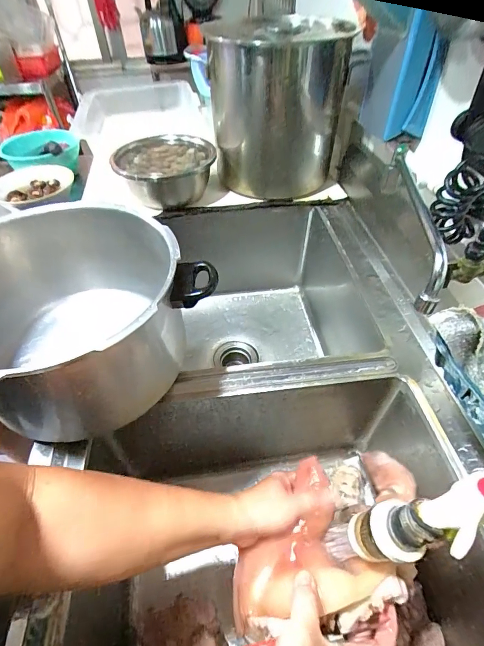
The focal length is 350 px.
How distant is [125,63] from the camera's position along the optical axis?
73.58 inches

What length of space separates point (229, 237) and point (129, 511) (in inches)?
29.77

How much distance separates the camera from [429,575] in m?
0.527

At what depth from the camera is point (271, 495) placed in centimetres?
38.0

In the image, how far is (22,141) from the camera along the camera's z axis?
0.981 metres

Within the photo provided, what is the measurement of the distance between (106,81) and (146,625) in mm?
2277

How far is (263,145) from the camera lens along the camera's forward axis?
831 mm

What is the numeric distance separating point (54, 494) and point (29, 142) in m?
1.041

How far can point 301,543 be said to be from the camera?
14.21 inches

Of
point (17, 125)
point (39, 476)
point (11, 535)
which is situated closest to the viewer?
point (11, 535)

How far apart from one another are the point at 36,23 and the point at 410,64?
77.11 inches

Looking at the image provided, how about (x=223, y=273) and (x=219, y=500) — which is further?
(x=223, y=273)

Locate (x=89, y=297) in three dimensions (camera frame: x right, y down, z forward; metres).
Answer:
(-0.264, -0.043, 0.603)

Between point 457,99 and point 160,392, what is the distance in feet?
2.080

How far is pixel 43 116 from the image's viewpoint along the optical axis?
5.460 feet

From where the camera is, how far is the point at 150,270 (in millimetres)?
583

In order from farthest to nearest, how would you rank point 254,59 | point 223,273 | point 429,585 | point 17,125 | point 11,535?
point 17,125, point 223,273, point 254,59, point 429,585, point 11,535

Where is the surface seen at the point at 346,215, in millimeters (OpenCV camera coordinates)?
(247, -253, 825)

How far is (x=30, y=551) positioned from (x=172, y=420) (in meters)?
0.289

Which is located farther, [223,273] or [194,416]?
[223,273]

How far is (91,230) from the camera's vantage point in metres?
0.523

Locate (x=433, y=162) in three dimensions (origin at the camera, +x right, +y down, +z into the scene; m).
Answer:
(0.333, -0.280, 0.608)

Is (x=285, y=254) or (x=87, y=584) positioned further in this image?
(x=285, y=254)
